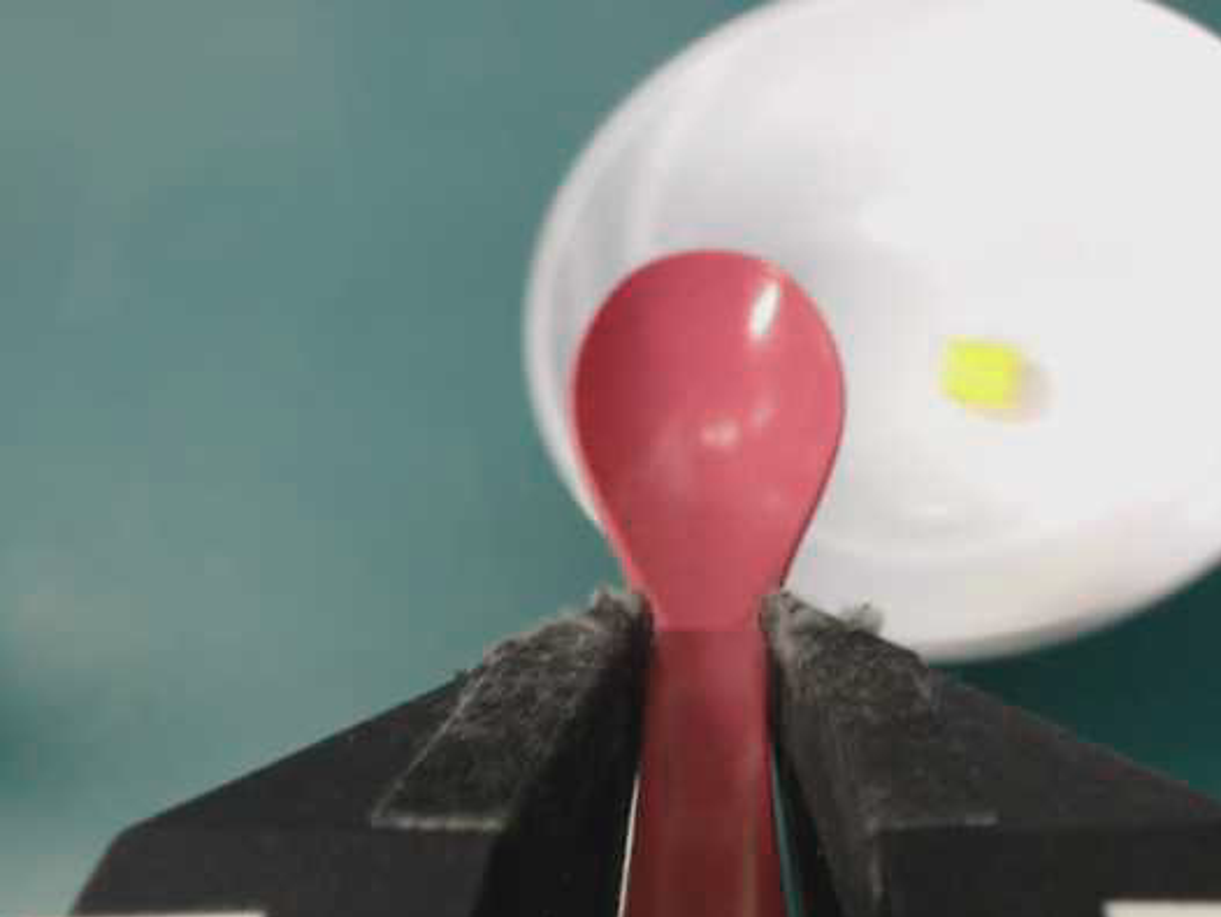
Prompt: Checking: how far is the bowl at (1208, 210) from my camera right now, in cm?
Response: Estimated at 31.7 cm.

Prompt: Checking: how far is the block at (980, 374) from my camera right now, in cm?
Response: Estimated at 32.8 cm.

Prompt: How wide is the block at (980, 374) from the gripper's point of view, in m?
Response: Just about 0.016 m.

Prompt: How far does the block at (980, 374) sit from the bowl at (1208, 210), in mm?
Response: It comes to 58 mm.

